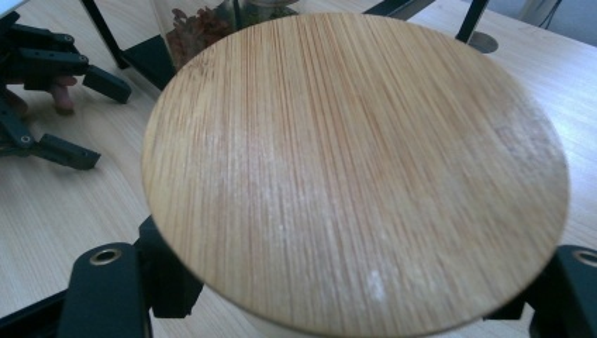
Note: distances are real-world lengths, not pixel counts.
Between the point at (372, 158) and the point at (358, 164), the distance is 0.3 centimetres.
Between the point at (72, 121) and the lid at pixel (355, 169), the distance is 33.1 centimetres.
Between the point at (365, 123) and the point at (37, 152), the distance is 26.2 centimetres.
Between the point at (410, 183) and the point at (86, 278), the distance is 7.2 centimetres.
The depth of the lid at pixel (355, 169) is 6.4 centimetres.
